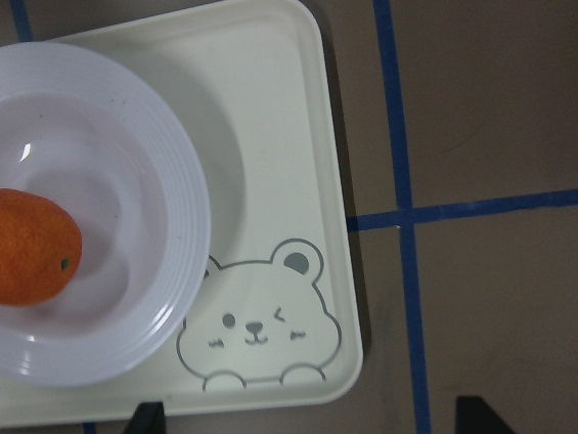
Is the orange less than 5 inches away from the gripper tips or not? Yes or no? No
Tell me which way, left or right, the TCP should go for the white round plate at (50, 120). Hmm, left.
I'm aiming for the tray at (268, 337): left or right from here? Easy: left.
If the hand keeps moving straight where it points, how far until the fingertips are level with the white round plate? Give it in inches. Something like 6.2 inches.
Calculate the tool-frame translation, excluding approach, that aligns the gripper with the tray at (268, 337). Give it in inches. Aligning the claw with the tray at (268, 337) in the gripper's own frame takes 0.6 inches to the left and 1.0 inches down.
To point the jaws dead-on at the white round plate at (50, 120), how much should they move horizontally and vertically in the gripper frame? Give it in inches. The gripper should go 6.1 inches to the left and 4.7 inches up.
